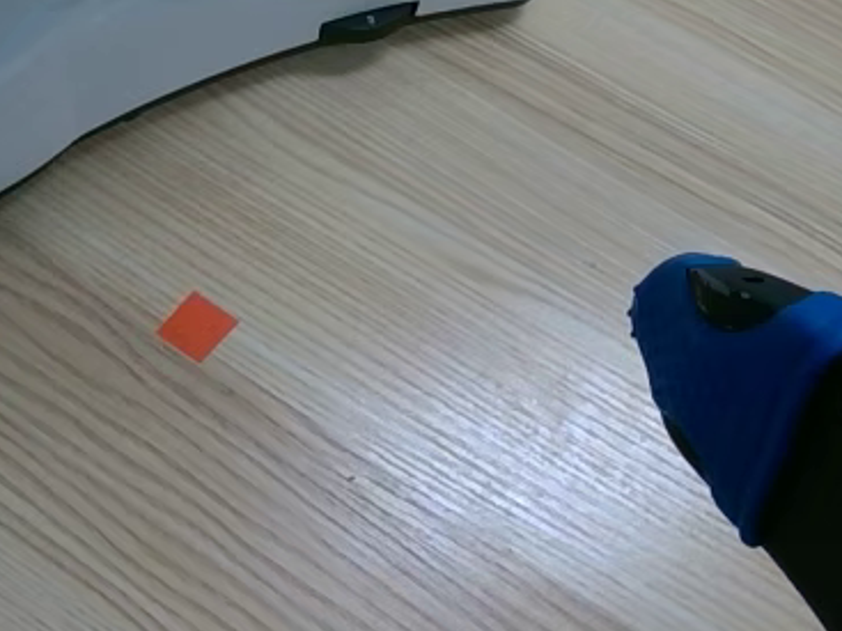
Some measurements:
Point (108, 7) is 0.063 meters above the tabletop.
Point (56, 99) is 0.041 meters above the tabletop.
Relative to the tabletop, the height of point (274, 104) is 0.000 meters.
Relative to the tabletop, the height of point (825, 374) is 0.203 meters.
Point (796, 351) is 0.202 meters above the tabletop.
